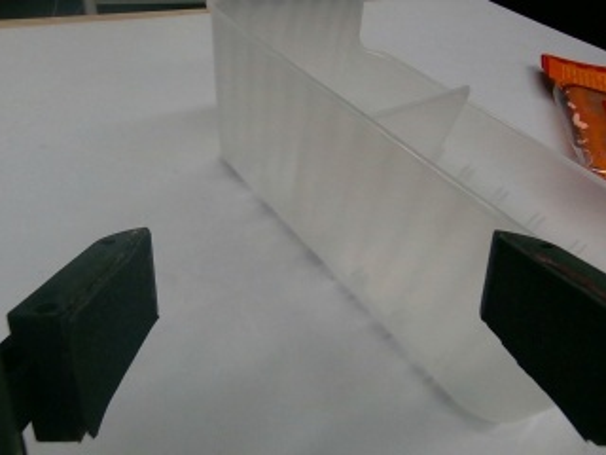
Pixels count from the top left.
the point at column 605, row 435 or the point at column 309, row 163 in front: The point at column 605, row 435
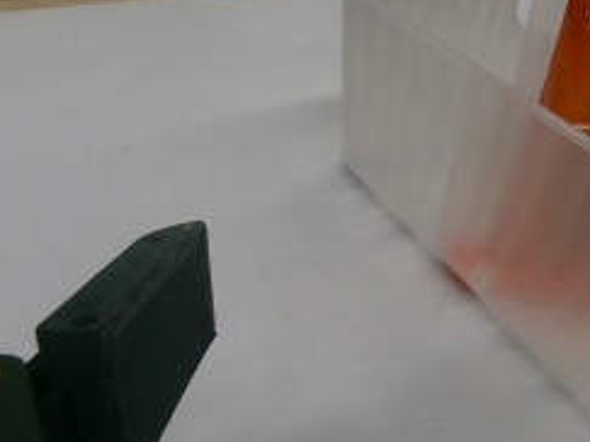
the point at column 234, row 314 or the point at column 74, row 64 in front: The point at column 234, row 314
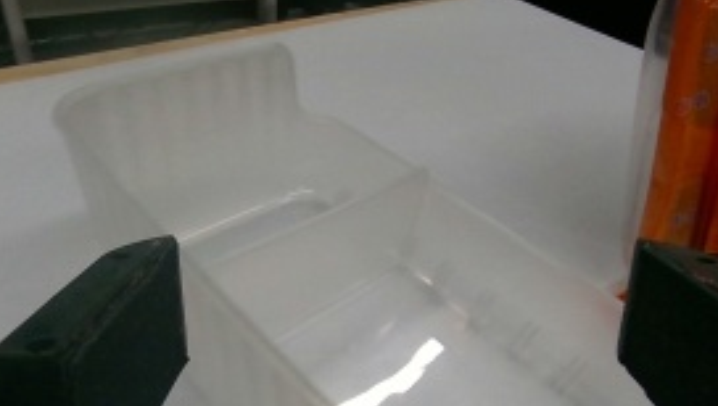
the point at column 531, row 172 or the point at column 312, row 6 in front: The point at column 531, row 172
